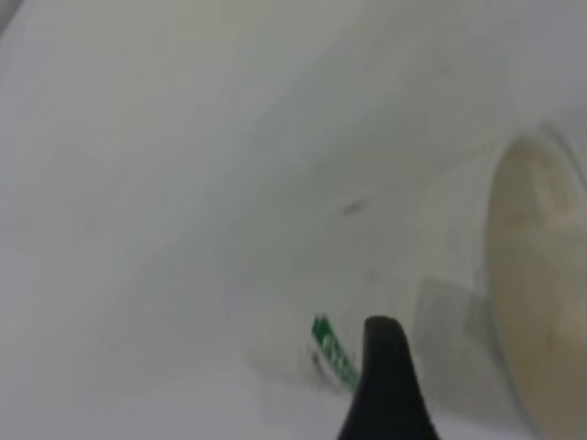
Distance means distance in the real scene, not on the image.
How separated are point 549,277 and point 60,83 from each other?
13.03 inches

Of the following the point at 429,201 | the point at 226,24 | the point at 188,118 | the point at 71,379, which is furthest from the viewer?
the point at 71,379

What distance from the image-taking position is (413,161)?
0.243 meters

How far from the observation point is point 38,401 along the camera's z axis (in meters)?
0.459

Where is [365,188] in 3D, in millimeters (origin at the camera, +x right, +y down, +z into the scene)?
(30, -18, 258)

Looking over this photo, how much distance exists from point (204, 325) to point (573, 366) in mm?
200

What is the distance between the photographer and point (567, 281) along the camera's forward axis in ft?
0.700

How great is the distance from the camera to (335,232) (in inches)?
10.66

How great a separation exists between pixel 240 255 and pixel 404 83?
12.9 cm

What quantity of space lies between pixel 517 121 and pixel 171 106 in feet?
0.638

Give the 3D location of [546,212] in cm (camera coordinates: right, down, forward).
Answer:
(9.3, -0.6, 21.5)

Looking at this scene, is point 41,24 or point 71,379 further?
point 71,379

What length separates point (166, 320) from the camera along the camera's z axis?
0.353 meters

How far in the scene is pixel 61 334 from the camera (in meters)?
0.426

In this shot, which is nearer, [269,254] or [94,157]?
[269,254]

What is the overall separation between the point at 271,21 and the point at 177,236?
136 millimetres

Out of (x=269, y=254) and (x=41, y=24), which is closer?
(x=269, y=254)

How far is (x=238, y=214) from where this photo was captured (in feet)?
1.007

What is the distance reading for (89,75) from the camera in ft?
1.205

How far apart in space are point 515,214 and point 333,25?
0.384 ft

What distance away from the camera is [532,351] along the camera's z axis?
224 mm

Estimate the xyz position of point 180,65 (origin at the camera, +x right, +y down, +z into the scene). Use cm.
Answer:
(-6.7, -9.1, 31.8)

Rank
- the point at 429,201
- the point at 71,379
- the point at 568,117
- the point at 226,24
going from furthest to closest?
the point at 71,379, the point at 226,24, the point at 429,201, the point at 568,117
